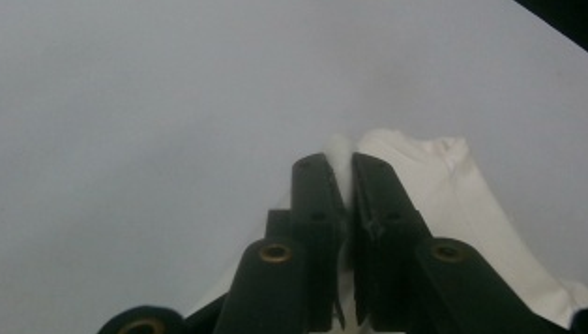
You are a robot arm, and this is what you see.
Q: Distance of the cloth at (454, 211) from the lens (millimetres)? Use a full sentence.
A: The distance between the camera and the cloth at (454, 211) comes out to 219 mm.
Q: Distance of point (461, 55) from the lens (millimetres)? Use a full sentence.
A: The distance between the camera and point (461, 55) comes out to 343 mm.
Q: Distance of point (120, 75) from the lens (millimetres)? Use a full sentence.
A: The distance between the camera and point (120, 75) comes out to 211 mm.
